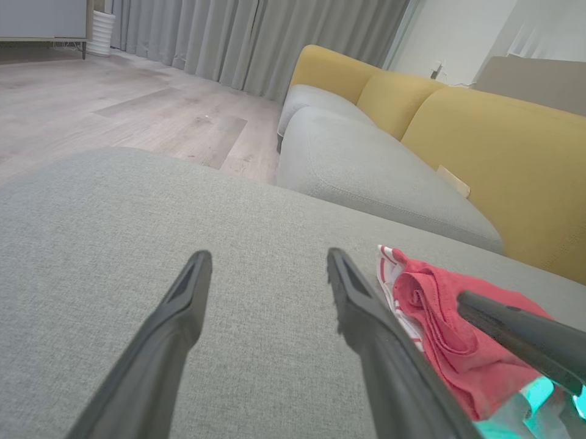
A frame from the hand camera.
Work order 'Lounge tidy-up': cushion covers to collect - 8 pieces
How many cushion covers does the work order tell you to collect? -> 8 pieces
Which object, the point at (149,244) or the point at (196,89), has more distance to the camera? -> the point at (196,89)
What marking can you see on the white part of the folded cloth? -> It has reddish-pink stripes on it.
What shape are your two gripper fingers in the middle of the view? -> Long and tapered
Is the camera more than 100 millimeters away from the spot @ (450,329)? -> yes
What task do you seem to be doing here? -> Picking up or handling fabric items
